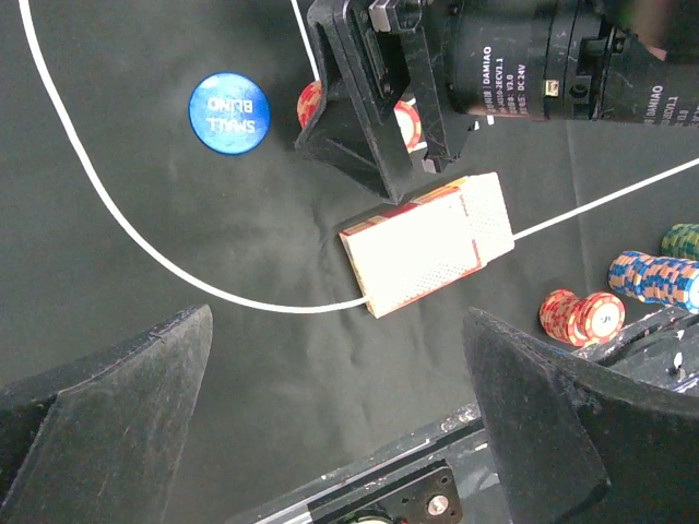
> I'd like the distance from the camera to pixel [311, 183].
0.296 m
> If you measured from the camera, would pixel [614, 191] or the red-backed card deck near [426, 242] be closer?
the red-backed card deck near [426, 242]
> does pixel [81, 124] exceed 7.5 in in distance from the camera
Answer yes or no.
yes
